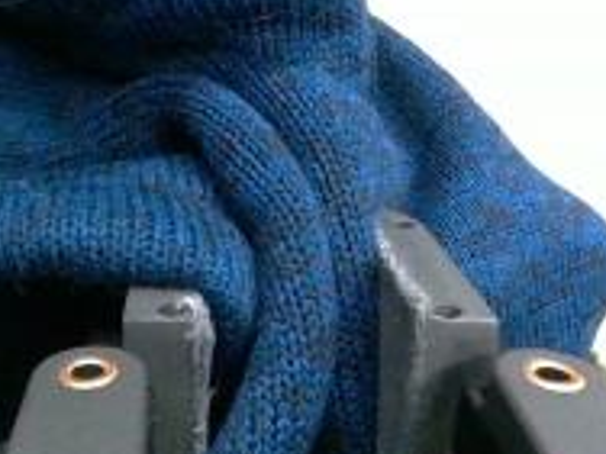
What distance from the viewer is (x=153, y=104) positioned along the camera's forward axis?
0.09 m

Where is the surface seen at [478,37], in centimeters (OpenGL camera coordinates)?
(10.7, 11.9, -45.2)

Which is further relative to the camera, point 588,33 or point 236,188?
point 588,33

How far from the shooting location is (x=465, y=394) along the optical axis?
0.08 meters

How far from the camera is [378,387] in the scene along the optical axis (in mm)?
92

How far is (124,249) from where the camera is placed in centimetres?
8.1

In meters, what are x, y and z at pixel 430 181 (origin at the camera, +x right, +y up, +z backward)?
(0.022, 0.008, -0.125)

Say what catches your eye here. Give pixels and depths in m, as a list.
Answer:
- blue knit sweater (146,136): 0.093 m

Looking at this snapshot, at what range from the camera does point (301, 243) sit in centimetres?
8.7

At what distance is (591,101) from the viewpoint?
0.44 meters

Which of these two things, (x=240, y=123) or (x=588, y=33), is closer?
(x=240, y=123)

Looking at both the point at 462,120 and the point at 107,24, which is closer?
the point at 107,24

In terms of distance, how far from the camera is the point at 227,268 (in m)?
0.08

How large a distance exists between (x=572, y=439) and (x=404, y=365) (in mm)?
22

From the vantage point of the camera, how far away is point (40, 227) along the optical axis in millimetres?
81

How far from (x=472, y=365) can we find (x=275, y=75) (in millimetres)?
45

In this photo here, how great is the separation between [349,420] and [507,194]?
0.05 meters
